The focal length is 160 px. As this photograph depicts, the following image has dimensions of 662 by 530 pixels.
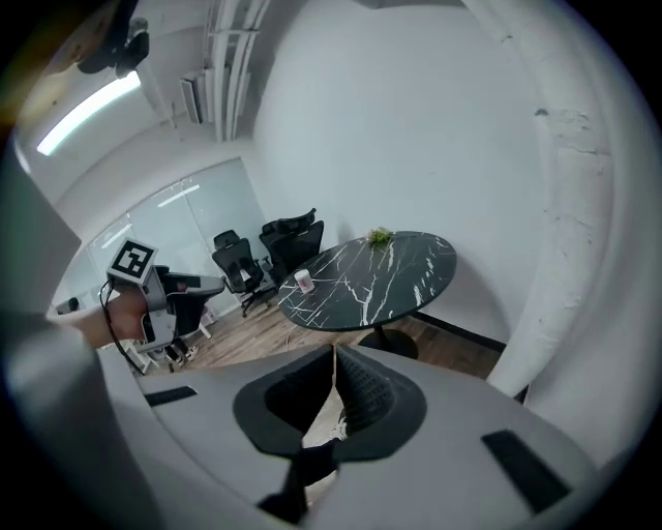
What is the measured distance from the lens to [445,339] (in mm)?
920

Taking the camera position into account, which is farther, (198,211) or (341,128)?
(198,211)

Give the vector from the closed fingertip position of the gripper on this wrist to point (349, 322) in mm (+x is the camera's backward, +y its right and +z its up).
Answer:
(-285, 44, -87)

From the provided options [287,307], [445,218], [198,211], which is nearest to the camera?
[287,307]

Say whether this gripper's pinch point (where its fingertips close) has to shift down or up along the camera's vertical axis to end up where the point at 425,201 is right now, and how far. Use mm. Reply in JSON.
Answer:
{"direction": "up", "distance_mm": 411}

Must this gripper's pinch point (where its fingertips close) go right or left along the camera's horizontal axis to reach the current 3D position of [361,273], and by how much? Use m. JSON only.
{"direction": "right", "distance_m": 0.112}

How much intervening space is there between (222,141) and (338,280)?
3.498m

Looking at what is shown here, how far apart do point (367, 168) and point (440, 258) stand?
0.748 metres

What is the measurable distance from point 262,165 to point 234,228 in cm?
124.8

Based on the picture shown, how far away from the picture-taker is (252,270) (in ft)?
7.216

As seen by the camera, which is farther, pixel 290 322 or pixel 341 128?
pixel 290 322

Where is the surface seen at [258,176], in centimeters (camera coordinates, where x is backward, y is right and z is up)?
(-252.6, -146.6, 176.3)

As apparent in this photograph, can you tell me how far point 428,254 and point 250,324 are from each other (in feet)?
7.498

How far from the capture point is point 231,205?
2.379 m

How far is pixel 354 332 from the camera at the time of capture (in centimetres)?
132.1

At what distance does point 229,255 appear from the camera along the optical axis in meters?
1.917

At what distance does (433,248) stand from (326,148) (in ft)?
3.676

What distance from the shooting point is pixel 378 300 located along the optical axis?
0.428m

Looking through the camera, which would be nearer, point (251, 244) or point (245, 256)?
point (245, 256)

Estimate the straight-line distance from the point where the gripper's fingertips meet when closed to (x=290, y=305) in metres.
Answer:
0.494

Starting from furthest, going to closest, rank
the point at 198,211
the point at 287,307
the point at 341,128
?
1. the point at 198,211
2. the point at 341,128
3. the point at 287,307

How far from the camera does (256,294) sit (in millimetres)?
2500

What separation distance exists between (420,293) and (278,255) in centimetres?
113.1

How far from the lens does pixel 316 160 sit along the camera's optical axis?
1.233m

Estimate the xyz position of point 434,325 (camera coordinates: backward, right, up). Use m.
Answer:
(-1.043, 0.774, -0.439)

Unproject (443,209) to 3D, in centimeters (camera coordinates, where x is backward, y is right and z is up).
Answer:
(-65.9, 54.3, 29.8)

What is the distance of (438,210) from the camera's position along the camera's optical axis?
0.686 meters
